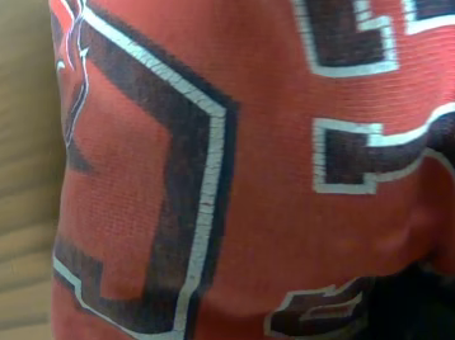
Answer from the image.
in my own camera frame should I move up or down so I'm pointing straight at the red T-shirt at <318, 57> up
Does the red T-shirt at <318, 57> lie left or right of the jaws? right
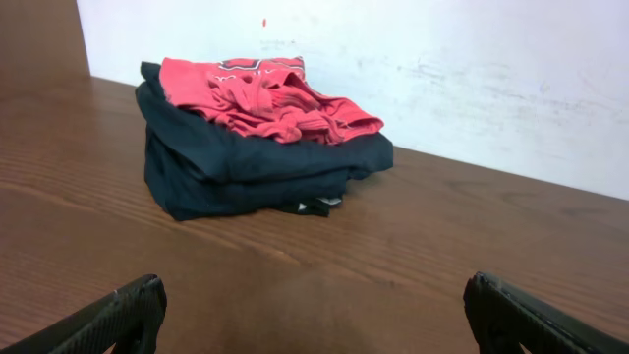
Does the navy garment at <219, 172> lie left or right of the jaws? left
